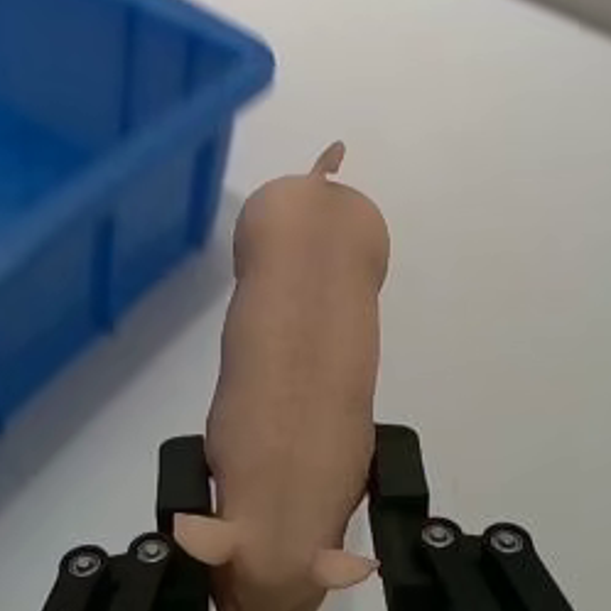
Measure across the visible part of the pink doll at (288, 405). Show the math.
True size ≈ 2.8 cm
Edge pixels: (213, 402), (374, 410)
Size in the image = sqrt((374 - 213)^2 + (410 - 402)^2) = 161 px
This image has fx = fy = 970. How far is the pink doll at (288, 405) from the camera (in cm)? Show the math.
Distance = focal length * true size / size in the image = 970 * 2.8 / 161 = 16.9 cm
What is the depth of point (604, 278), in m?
0.34
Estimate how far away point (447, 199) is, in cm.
36.2
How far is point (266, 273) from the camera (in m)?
0.17
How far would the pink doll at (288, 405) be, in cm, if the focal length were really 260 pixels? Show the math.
Distance = focal length * true size / size in the image = 260 * 2.8 / 161 = 4.5 cm
